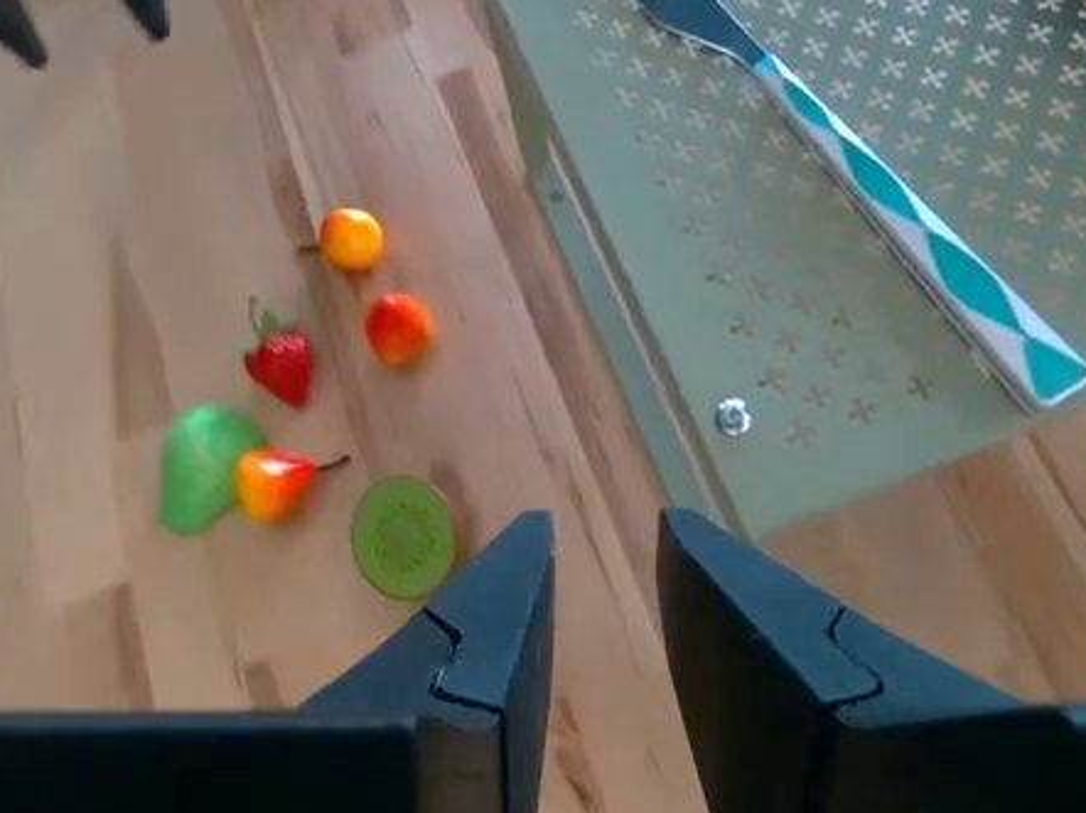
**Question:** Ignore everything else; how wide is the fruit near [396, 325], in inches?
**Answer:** Approximately 1.2 inches.

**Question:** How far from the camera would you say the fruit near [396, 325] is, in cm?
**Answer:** Approximately 36.3 centimetres.

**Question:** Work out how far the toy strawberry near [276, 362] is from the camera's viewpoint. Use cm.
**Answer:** Approximately 36.4 centimetres.

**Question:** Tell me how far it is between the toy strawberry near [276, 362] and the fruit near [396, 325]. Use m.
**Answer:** Approximately 0.058 metres.

